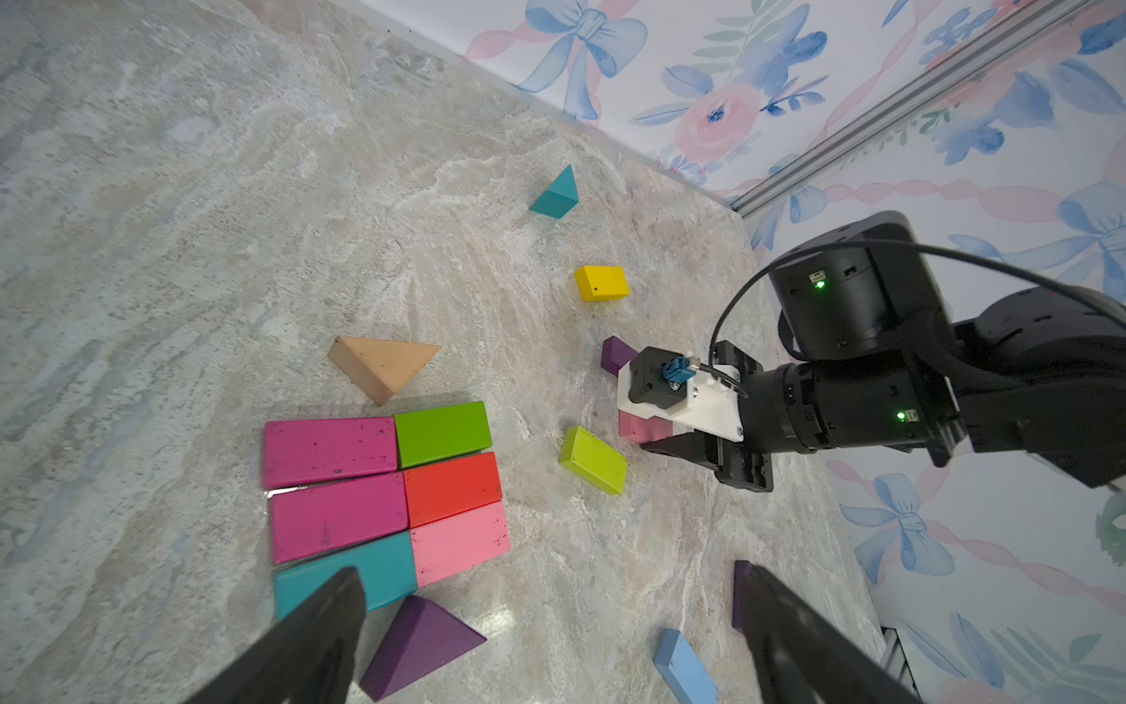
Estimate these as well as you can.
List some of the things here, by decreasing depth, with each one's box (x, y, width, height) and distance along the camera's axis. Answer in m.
1. yellow block: [575, 266, 55, 36], 0.382 m
2. teal triangular block: [531, 165, 48, 54], 0.366 m
3. green rectangular block: [559, 426, 69, 69], 0.308 m
4. green rectangular block: [395, 402, 97, 67], 0.237 m
5. red rectangular block: [403, 452, 100, 75], 0.227 m
6. pink block: [411, 501, 100, 87], 0.221 m
7. wooden triangular block: [328, 336, 112, 69], 0.215 m
8. light blue block: [275, 531, 143, 88], 0.201 m
9. pink block: [263, 418, 135, 71], 0.192 m
10. purple block: [359, 595, 128, 105], 0.190 m
11. pink block: [270, 472, 138, 92], 0.187 m

